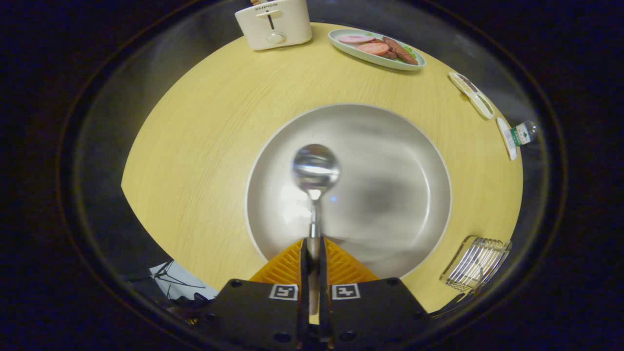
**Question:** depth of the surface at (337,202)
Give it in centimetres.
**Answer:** roughly 15.3 centimetres

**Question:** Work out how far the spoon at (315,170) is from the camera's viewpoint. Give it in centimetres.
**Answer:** roughly 14.8 centimetres

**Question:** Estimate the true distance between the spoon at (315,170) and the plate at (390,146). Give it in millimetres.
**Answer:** roughly 87 millimetres

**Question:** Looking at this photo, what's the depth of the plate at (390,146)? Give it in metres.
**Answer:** roughly 0.157 metres

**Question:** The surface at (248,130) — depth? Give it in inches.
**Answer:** roughly 6.8 inches

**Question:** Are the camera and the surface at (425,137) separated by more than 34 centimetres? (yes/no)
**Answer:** no

